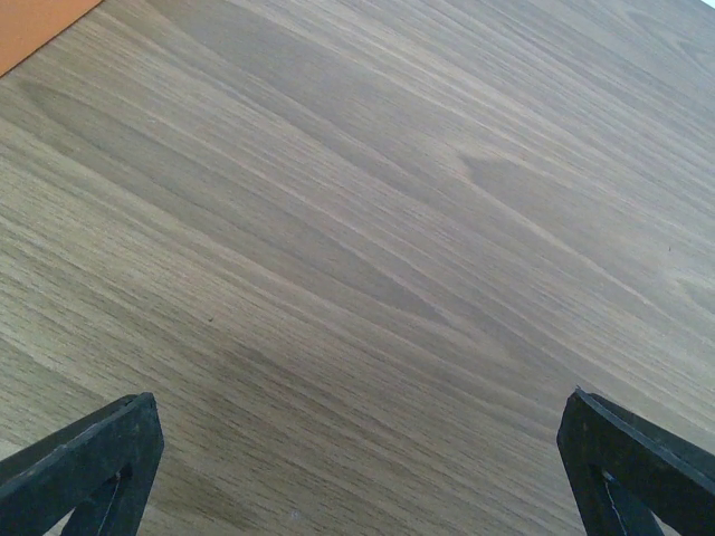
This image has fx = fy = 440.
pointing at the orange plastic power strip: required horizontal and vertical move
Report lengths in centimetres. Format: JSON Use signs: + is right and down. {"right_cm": -11.3, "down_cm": -8.2}
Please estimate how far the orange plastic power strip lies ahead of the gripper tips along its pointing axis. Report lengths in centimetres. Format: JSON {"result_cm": 10.0}
